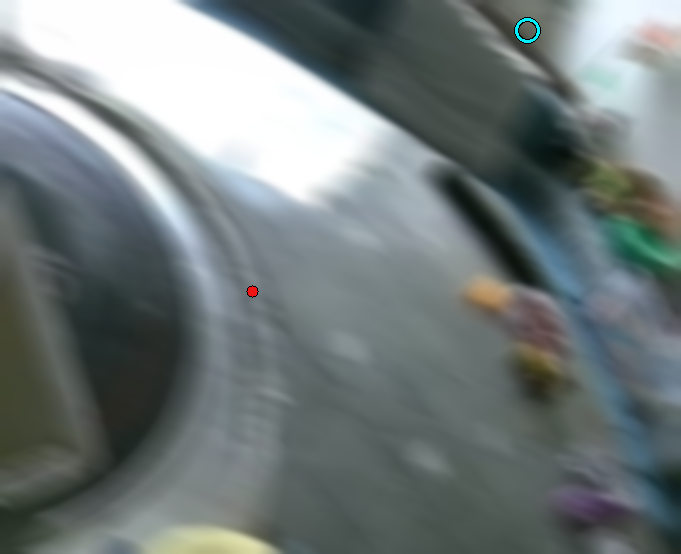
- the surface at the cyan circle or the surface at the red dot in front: the surface at the red dot
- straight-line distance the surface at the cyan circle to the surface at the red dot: 287.6 cm
